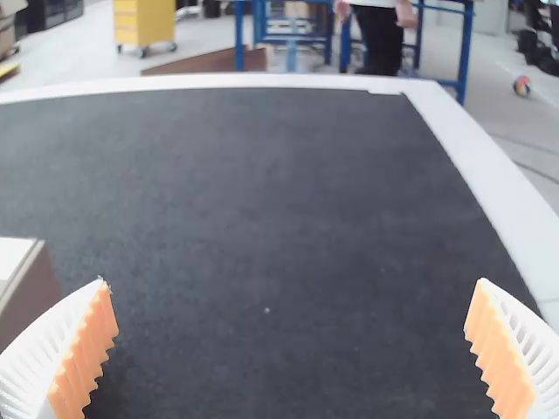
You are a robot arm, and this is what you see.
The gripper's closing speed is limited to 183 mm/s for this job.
Query: what is distance of the point at (x=193, y=129) to the camera
A rough figure will do.
Result: 73 centimetres.
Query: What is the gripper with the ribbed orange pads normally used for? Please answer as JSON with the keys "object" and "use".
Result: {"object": "gripper", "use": "grasping and holding objects"}
Query: how far past the box seen at (x=15, y=274) is the point at (x=440, y=52), depth-wise
A rough figure will do.
Result: 453 centimetres.
Query: I want to know how far the point at (x=321, y=40) is from the camera. A rough figure will do.
Result: 405 centimetres.
Query: Of the two, the point at (x=103, y=230) and the point at (x=131, y=34), which is closest to the camera?
Result: The point at (x=103, y=230).
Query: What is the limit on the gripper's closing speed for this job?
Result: The gripper's closing speed is limited to 183 mm/s.
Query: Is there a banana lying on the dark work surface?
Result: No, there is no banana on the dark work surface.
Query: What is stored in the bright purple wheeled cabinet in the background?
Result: The wheeled cabinet is yellow, not purple; its contents are not visible.
